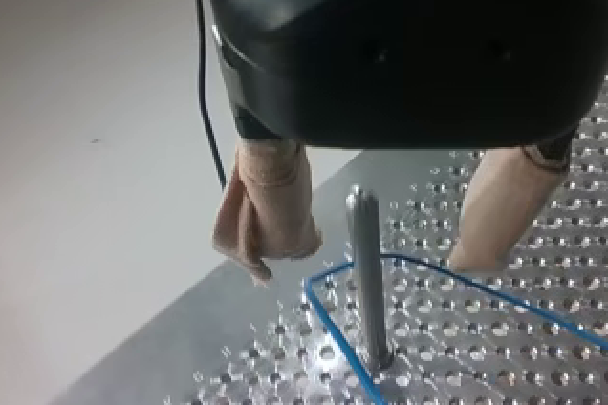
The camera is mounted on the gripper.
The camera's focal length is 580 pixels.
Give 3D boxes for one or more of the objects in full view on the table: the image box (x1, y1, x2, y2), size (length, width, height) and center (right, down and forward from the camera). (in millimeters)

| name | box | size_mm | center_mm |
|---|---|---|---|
| metal rod | [346, 185, 394, 371] | [15, 13, 156] | [32, 46, 264] |

